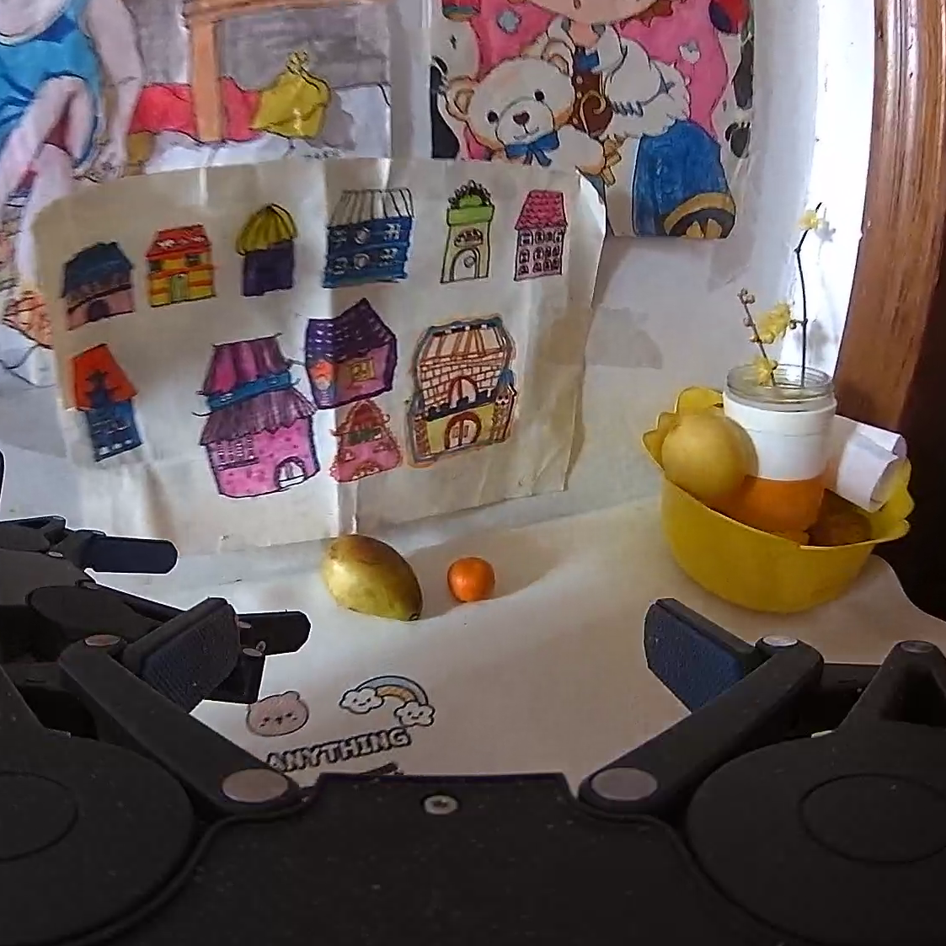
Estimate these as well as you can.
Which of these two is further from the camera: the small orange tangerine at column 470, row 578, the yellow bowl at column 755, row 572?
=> small orange tangerine
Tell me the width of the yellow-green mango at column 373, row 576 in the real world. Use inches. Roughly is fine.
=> 3
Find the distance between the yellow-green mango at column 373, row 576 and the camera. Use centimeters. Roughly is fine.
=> 40
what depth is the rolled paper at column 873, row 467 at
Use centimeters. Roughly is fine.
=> 37
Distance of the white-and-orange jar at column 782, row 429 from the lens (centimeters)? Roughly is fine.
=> 36
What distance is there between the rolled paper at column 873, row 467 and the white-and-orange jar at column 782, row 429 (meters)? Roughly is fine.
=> 0.09
